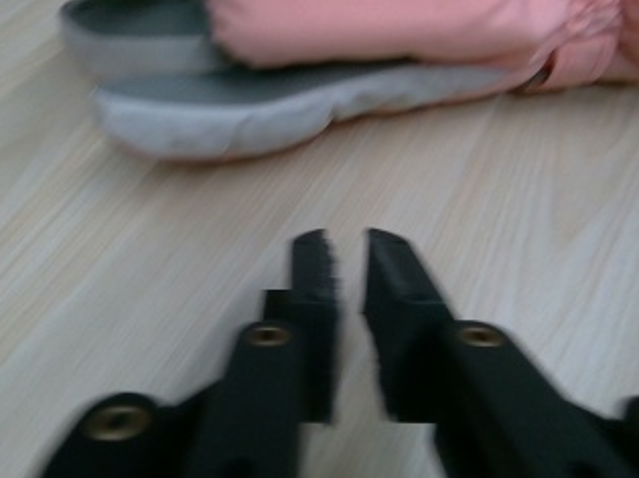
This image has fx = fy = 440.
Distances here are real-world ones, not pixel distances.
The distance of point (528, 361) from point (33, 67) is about 19 cm.
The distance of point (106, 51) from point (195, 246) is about 6 cm.
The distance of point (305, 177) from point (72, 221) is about 8 cm.
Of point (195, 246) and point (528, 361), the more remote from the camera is point (195, 246).
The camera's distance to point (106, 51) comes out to 13 cm.
